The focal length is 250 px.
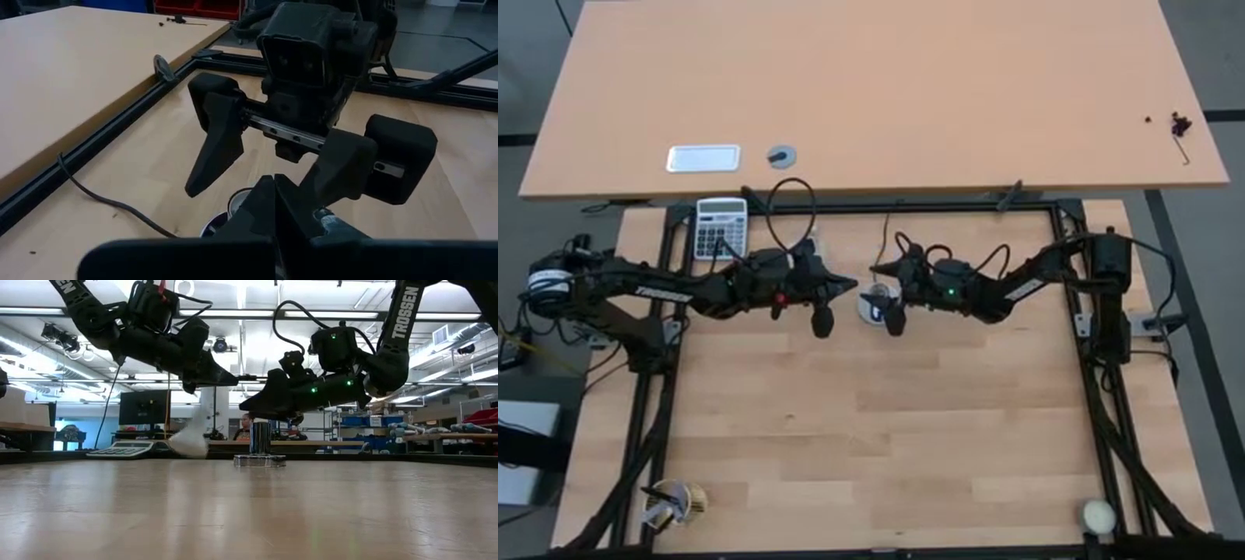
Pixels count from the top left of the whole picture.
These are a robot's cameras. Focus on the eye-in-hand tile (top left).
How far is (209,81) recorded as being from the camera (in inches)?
8.45

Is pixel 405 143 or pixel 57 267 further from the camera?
pixel 57 267

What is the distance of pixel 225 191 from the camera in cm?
30.2

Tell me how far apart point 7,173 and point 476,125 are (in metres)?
0.721

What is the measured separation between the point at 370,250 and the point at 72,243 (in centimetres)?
29.0

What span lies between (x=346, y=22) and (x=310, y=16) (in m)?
0.023

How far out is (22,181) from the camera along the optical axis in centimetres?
30.6

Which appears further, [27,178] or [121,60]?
[121,60]

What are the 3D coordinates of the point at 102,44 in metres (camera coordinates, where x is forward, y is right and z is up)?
(0.682, -0.404, 0.263)

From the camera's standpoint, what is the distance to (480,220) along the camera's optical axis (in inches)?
11.17

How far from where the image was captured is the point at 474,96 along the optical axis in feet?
1.669

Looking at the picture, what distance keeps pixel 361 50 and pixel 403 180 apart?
8.9 centimetres

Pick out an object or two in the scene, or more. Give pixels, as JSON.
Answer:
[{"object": "black cord", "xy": [102, 199]}]

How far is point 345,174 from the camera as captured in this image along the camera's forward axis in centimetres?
15.8

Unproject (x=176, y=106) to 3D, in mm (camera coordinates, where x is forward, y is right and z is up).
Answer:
(451, -134, 61)

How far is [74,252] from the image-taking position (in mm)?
233

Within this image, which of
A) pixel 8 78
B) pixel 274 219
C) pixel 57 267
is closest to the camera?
pixel 274 219

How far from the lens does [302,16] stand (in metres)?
0.167
